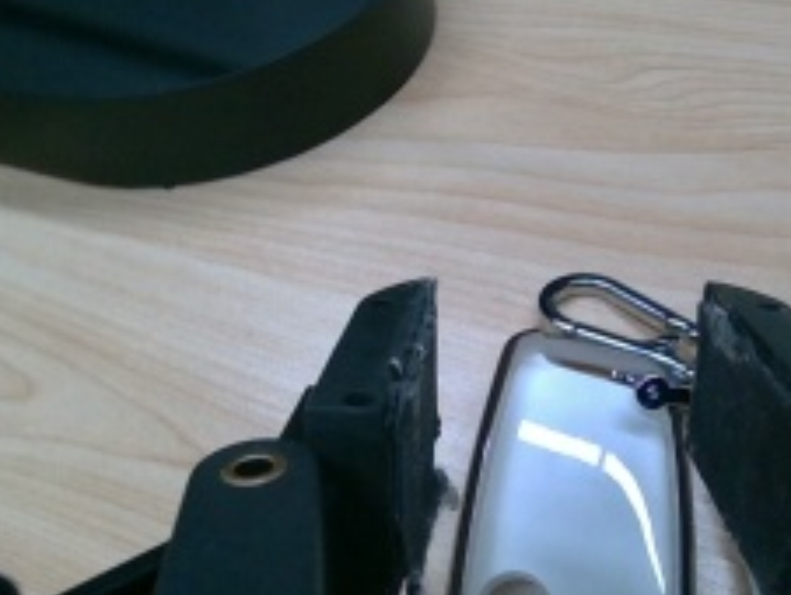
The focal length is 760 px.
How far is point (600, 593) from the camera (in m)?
0.13
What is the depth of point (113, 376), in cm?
17.2
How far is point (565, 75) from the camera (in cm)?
23.3
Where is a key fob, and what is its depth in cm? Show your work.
Position in the image: (572, 572)
Edges: (464, 507), (686, 537)
Span in pixels = √((686 - 464)² + (537 - 507)²) = 224 px
Real span ≈ 3.9 cm
Distance from the camera = focal length · real span / span in pixels = 760 · 3.9 / 224 = 13.2 cm
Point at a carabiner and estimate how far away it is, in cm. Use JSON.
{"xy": [670, 348], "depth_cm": 16.1}
